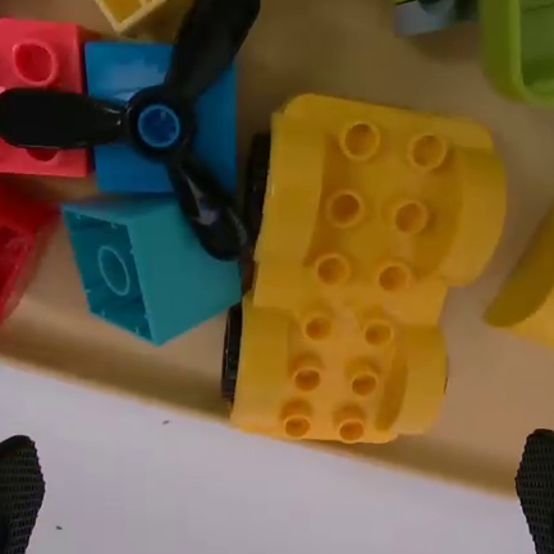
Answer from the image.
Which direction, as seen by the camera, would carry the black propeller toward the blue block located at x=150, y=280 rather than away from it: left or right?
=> right
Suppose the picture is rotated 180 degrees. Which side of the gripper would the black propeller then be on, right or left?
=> right
